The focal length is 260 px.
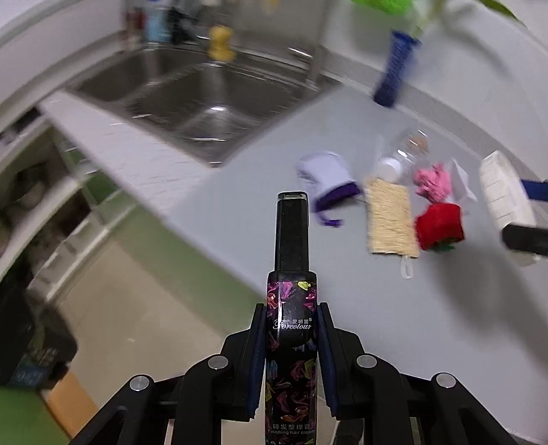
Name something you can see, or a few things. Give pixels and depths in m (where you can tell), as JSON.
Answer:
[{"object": "blue vase", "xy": [395, 68], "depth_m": 0.423}, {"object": "black hair cream tube", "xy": [291, 301], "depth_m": 0.114}, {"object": "yellow sponge", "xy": [221, 43], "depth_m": 0.496}, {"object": "black bin", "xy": [23, 339]}, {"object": "clear bottle", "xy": [403, 155]}, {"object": "grey counter", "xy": [374, 322], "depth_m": 0.229}]

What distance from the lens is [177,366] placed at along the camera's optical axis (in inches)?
34.22

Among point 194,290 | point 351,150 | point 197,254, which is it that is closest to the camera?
point 197,254

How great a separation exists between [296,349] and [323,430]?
3.251ft

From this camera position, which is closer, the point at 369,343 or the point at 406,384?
the point at 406,384

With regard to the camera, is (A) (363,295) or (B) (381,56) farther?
(B) (381,56)

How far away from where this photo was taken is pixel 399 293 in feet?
0.82

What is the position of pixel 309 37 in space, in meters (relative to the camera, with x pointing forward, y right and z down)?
(0.543, 0.079, -0.481)

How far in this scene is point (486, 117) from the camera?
0.40 m

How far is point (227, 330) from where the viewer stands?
977mm

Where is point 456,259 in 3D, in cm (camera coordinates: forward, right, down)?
(28.1, 24.1, 4.3)

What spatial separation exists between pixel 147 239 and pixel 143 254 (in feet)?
0.28

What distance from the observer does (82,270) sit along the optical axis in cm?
104.3

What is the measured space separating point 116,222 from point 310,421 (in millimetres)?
1365

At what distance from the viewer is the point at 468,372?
0.19 metres

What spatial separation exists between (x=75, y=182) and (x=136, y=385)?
3.735ft

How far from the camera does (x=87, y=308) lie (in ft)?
3.14

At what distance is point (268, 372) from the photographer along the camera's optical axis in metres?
0.10
